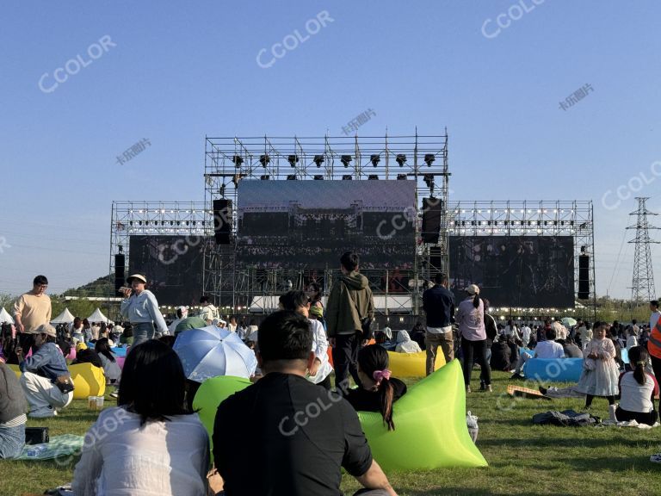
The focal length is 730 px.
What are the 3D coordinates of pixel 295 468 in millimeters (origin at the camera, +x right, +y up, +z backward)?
(-109, -686, -2287)

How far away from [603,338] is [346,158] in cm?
2235

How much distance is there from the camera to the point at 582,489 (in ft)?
15.9

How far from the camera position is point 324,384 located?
6434 mm

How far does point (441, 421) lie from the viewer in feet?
17.3

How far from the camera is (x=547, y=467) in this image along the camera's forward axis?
554 centimetres

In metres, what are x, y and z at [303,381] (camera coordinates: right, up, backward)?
(-0.09, -0.44, -2.41)

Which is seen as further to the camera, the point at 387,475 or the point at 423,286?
the point at 423,286

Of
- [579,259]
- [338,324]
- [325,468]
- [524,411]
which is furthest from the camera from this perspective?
[579,259]

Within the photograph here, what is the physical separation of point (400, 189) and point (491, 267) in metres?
9.66

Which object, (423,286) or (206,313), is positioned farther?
(423,286)

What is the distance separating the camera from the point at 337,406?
242 cm

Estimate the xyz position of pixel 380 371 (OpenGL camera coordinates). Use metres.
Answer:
(0.34, -0.83, -4.90)

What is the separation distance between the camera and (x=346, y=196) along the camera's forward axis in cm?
2808

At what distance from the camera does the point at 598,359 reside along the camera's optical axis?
9031 mm

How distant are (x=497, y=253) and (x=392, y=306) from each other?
8353mm

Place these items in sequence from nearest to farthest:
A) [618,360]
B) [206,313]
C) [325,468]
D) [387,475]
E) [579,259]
[325,468] < [387,475] < [206,313] < [618,360] < [579,259]

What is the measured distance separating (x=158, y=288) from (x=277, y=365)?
35371 millimetres

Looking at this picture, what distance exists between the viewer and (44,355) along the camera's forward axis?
326 inches

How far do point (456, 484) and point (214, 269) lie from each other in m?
26.5

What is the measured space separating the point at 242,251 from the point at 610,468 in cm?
2350

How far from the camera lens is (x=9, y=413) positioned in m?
5.72

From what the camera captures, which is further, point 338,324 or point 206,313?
point 206,313
